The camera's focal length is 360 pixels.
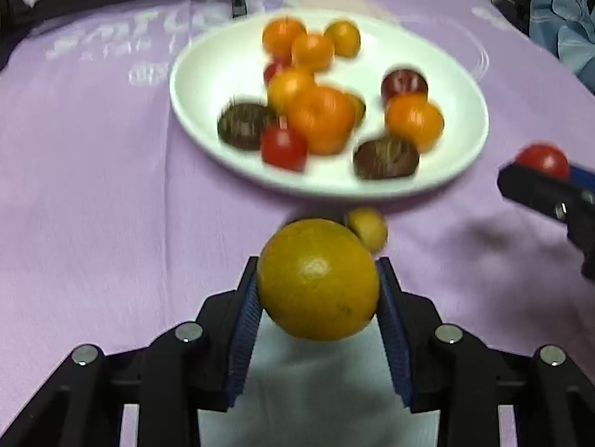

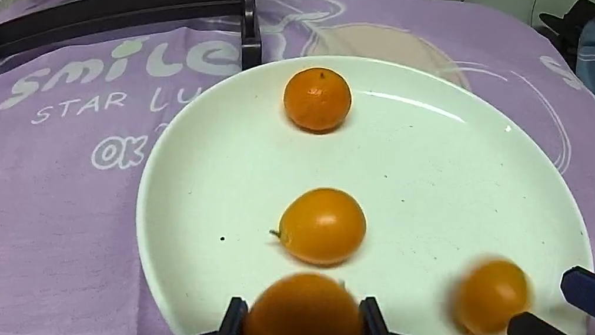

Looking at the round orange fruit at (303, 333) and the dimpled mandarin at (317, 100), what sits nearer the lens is the round orange fruit.
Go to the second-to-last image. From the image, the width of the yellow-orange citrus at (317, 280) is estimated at 3.6 cm.
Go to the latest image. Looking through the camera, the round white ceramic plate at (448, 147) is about 24.1 cm away.
